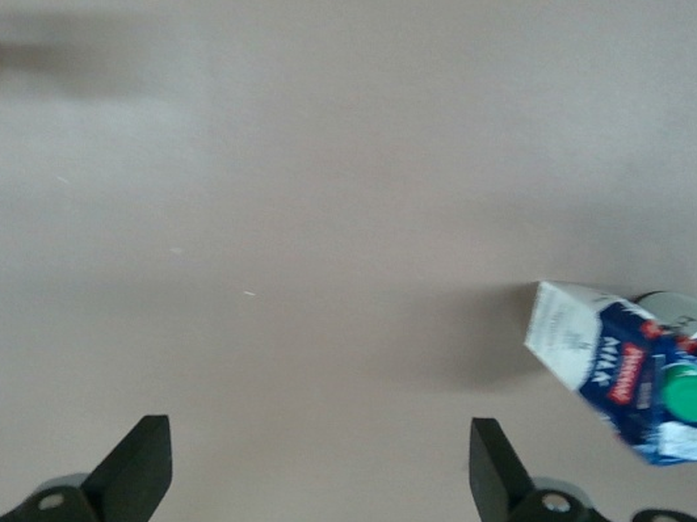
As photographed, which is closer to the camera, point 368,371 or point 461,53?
point 461,53

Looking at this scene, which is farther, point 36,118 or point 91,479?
point 36,118

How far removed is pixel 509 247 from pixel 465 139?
0.116 metres

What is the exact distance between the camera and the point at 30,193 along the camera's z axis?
50.5 centimetres

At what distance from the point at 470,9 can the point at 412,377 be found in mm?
363

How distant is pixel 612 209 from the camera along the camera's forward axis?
0.496 metres

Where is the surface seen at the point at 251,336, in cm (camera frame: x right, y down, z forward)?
(-10.1, 7.8, 53.0)

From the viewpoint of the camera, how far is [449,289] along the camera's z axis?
0.516 metres

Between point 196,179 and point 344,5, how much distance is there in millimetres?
215

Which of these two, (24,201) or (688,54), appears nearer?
(688,54)

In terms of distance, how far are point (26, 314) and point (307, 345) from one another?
29.6 cm

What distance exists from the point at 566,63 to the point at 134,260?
0.462 meters

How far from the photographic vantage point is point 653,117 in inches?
18.80

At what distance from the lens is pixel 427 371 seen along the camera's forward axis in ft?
1.754

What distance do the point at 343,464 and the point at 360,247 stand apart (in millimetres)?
244

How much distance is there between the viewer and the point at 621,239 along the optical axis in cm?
50.2

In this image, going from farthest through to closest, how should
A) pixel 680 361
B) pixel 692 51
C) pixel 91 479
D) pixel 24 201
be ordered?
pixel 24 201, pixel 692 51, pixel 680 361, pixel 91 479

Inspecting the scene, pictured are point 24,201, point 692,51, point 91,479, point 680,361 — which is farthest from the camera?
point 24,201

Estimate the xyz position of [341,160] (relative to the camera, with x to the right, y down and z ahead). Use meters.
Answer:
(-0.006, -0.097, 0.492)

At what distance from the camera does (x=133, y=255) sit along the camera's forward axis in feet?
1.692

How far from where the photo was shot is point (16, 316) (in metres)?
0.532

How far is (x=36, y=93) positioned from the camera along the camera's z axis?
485mm

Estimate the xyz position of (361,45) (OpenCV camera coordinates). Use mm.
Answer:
(12, -201, 470)
